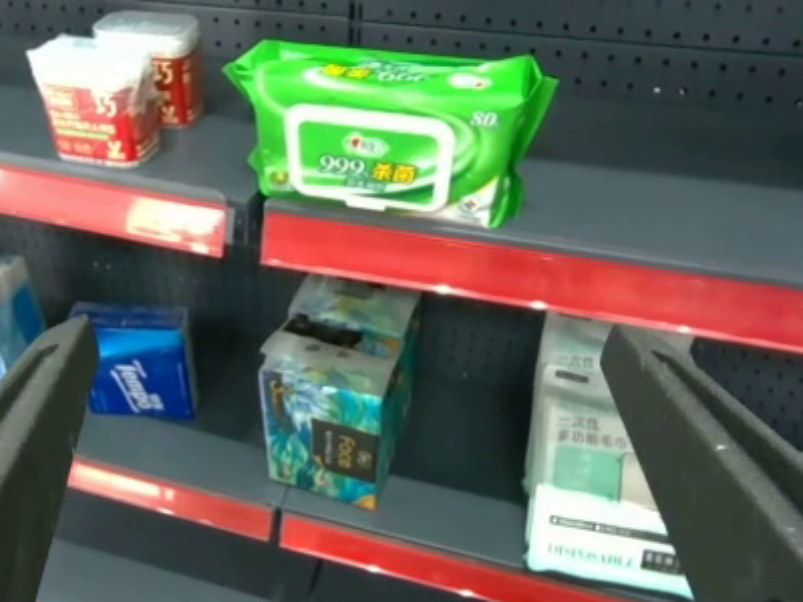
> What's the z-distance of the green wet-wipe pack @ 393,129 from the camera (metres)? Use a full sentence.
The estimated depth of the green wet-wipe pack @ 393,129 from the camera is 0.424 m.
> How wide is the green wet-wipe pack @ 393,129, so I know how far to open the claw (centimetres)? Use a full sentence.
Side to side, the width of the green wet-wipe pack @ 393,129 is about 10.4 cm.
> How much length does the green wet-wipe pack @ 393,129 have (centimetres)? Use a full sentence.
The maximum extent of the green wet-wipe pack @ 393,129 is roughly 17.9 cm.
